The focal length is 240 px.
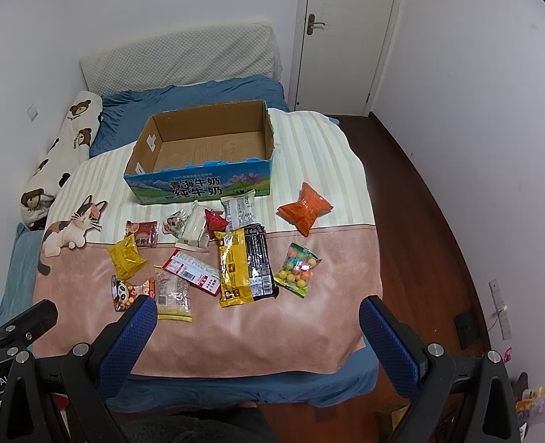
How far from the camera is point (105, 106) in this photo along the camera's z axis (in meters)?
1.390

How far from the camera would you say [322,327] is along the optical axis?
0.488 meters

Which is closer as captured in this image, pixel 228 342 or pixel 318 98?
pixel 228 342

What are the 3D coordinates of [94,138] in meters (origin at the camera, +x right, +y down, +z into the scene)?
(-1.102, -0.531, 1.161)

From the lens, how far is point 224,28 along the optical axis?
1.318 meters

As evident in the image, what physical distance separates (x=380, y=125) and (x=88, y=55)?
8.893 feet

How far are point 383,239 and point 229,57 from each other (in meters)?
1.720

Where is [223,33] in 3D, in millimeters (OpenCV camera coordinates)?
(-327, -1364, 1356)

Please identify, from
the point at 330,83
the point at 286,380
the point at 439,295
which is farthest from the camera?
the point at 330,83

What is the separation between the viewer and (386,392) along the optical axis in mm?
1020

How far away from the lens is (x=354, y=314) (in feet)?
1.660

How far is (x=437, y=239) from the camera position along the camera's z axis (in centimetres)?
159.0

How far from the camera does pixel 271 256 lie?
531 mm

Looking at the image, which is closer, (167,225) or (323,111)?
(167,225)

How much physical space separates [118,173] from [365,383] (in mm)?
1101

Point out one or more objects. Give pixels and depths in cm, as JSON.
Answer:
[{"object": "yellow-and-black pack", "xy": [246, 267], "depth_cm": 51.4}, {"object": "yellow bag", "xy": [126, 255], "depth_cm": 51.2}, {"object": "bear-print pillow", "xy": [58, 153], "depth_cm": 97.2}, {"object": "candy-ball bag", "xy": [297, 269], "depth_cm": 51.8}, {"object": "white door", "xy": [347, 30], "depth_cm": 146.9}, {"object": "orange bag", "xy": [305, 207], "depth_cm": 57.0}]

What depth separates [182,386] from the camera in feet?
2.058

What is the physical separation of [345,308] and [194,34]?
1.873 meters
